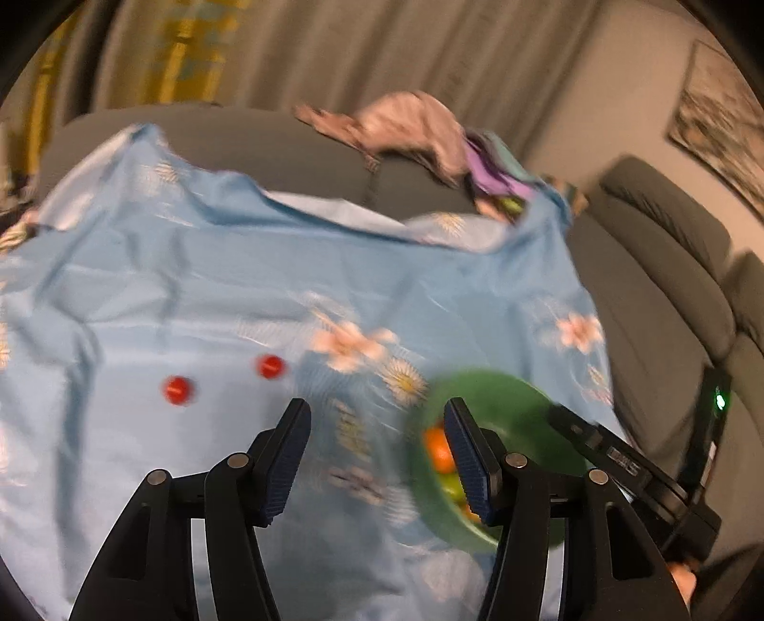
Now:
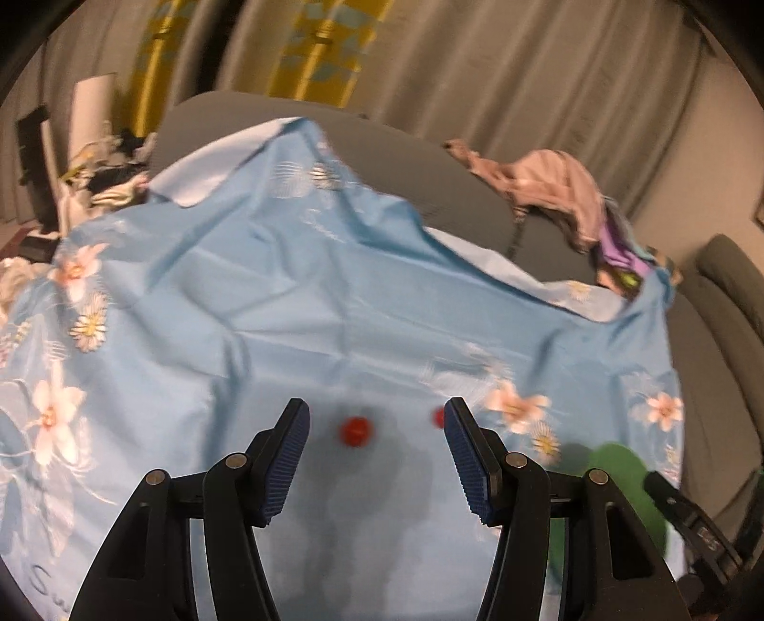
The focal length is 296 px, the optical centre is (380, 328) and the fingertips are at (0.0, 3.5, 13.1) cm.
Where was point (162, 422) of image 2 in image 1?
[43, 411]
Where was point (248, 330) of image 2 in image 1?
[95, 321]
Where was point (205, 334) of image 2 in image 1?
[65, 332]
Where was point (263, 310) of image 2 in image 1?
[111, 302]
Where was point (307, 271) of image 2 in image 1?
[151, 260]
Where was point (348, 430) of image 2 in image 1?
[168, 390]
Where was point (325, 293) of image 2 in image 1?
[157, 274]
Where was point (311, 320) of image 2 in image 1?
[143, 301]
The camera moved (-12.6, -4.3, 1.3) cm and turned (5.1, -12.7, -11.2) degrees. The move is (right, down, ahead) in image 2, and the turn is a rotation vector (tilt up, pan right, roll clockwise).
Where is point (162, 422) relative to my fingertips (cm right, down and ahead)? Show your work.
In image 1: (43, 411)
Lens distortion: too large to triangulate
Depth by eye ≈ 17.5 cm
Right of the camera ≈ -16.9 cm
Down from the camera ≈ 7.4 cm
Offset = (right, down, depth) − fingertips = (-16.9, 7.4, 17.5) − (0.0, 3.5, 13.1) = (-16.9, 3.9, 4.4) cm
Is that point where the fingertips would close? no
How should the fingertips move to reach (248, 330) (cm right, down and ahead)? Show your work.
In image 1: (95, 321)
Lens distortion: too large to triangulate
Depth by eye ≈ 25.4 cm
Right of the camera ≈ -12.2 cm
Down from the camera ≈ 0.2 cm
Offset = (right, down, depth) − fingertips = (-12.2, 0.2, 25.4) − (0.0, 3.5, 13.1) = (-12.2, -3.3, 12.3) cm
Is that point where the fingertips would close? no
